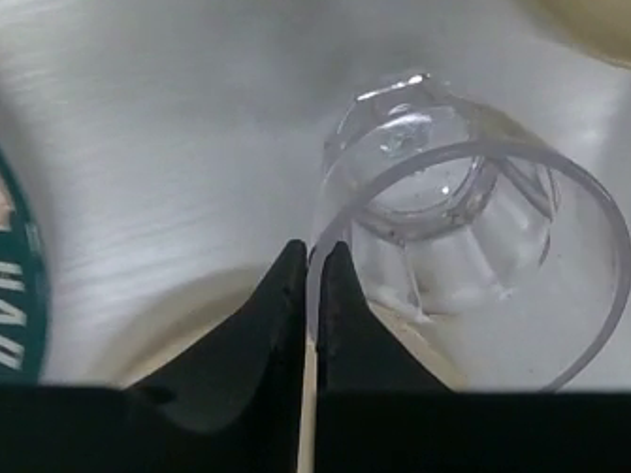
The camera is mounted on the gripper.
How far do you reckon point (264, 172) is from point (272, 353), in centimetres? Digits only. 16.0
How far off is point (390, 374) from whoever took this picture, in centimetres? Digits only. 8.4
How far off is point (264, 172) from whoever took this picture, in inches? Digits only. 9.7
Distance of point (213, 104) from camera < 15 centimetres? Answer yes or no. No
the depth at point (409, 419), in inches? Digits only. 1.3
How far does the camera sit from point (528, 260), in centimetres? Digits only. 23.2
